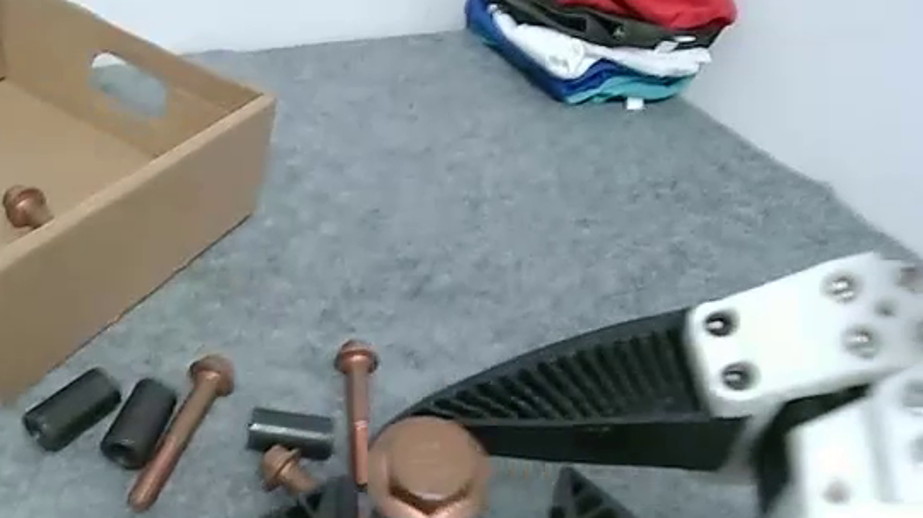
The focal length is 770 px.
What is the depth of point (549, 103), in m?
0.636
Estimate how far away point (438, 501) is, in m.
0.129
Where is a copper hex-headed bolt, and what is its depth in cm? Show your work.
Position in the image: (26, 202)
Edge pixels: (6, 214), (45, 198)
Size in the image = sqrt((45 - 6)**2 + (214 - 198)**2) = 42 px
Actual size ~ 1.9 cm
Depth = focal length * actual size / size in the image = 770 * 1.9 / 42 = 34.8 cm
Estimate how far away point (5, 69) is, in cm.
45.6
